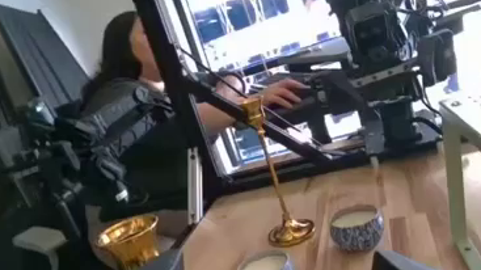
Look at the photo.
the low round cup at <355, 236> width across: 5.8 centimetres
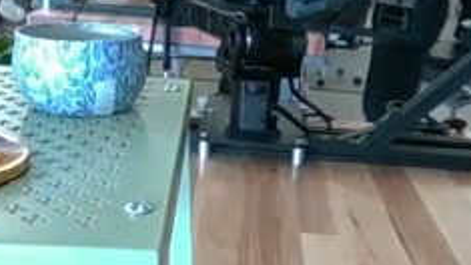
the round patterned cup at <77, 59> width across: 5.8 centimetres
